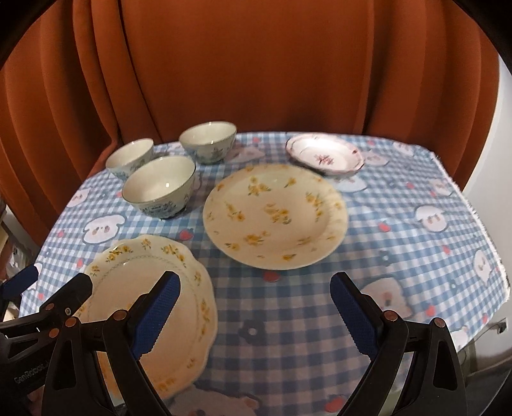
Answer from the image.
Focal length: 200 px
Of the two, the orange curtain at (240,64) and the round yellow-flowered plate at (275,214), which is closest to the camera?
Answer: round yellow-flowered plate
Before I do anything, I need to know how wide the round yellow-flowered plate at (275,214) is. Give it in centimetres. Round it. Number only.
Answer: 20
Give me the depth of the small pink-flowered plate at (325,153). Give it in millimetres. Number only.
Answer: 425
